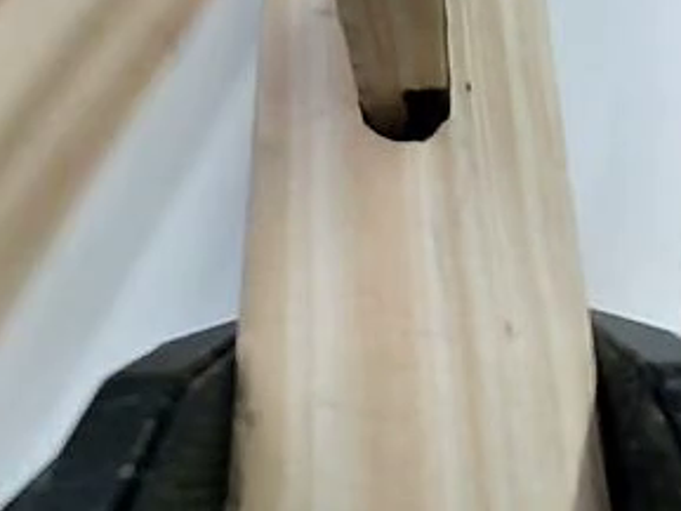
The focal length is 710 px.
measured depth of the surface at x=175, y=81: 18 centimetres
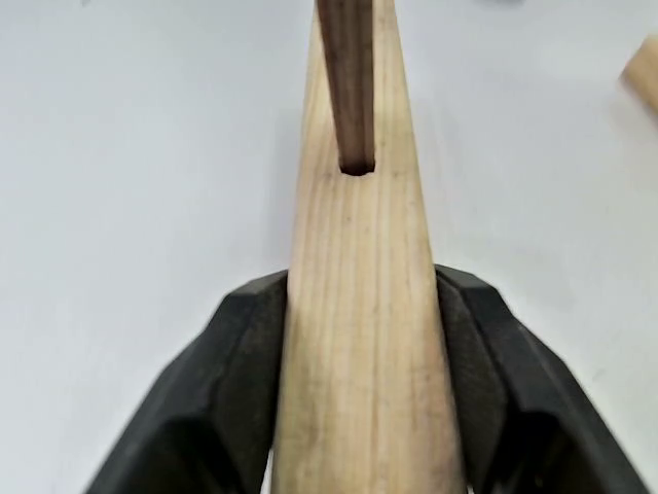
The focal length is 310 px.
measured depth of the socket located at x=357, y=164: 9 centimetres
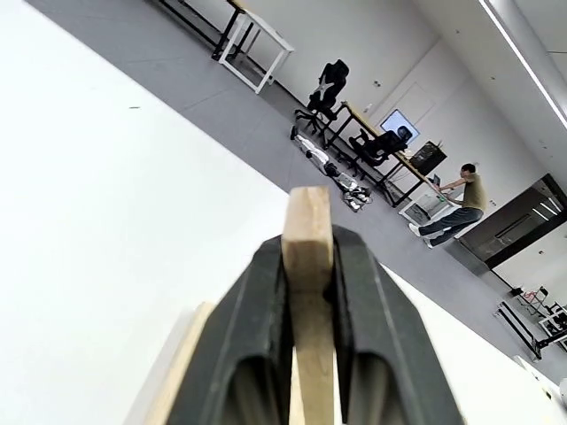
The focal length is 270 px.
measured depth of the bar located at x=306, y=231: 7 centimetres
